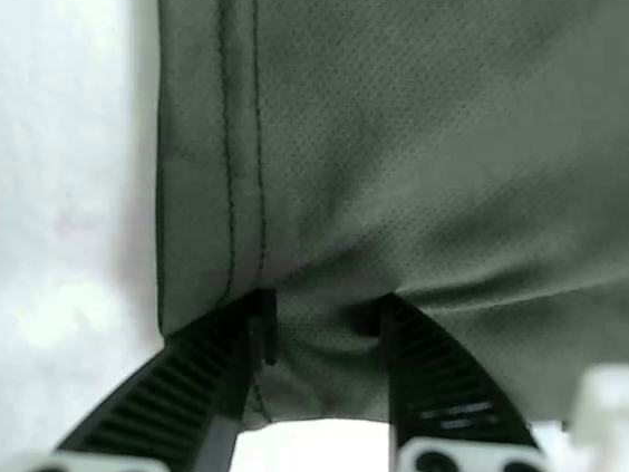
Q: which one closer to camera, the spot at pixel [628, 298] or the spot at pixel [542, 164]?
A: the spot at pixel [542, 164]
Q: What is the distance between the spot at pixel [286, 365] and the spot at pixel [190, 180], measured point to point (mm)?
A: about 54 millimetres
Q: Estimate the distance between the camera and the spot at pixel [190, 180]. (in mm)
A: about 111 millimetres
